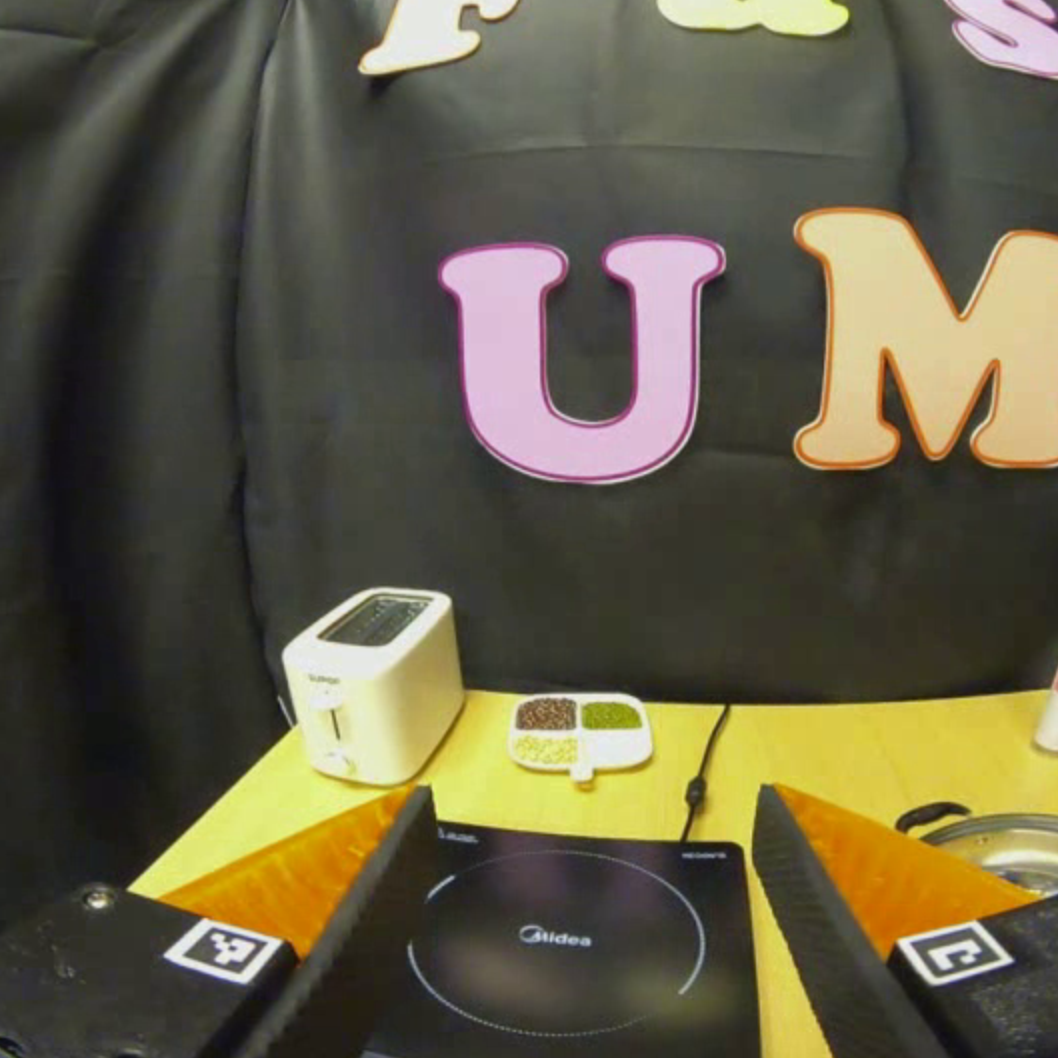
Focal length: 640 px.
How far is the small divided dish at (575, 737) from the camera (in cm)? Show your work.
True size ≈ 15.4 cm
Opposite edges: (509, 739), (651, 739)
Size in pixels = 651 − 509 = 142 px
Depth = focal length × true size / size in pixels = 640 × 15.4 / 142 = 69.4 cm
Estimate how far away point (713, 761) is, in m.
0.623
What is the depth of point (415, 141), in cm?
58.8
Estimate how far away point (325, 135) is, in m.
0.597
